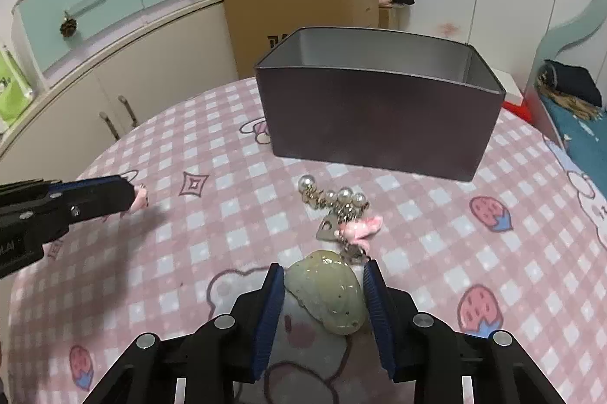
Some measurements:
Jaw opening for the pale green shell pendant @ 328,296 (centimetres)? Round it. Answer in a sentence. The estimated width of the pale green shell pendant @ 328,296 is 3 centimetres.
Camera distance of the tin box @ 378,119 (centimetres)? Round it. Answer in a sentence. Looking through the camera, the tin box @ 378,119 is about 14 centimetres away.
How long would a straight line from the tin box @ 378,119 to the pale green shell pendant @ 328,296 be (centimetres)? Round it. Answer in a sentence. A straight line from the tin box @ 378,119 to the pale green shell pendant @ 328,296 would be 10 centimetres long.
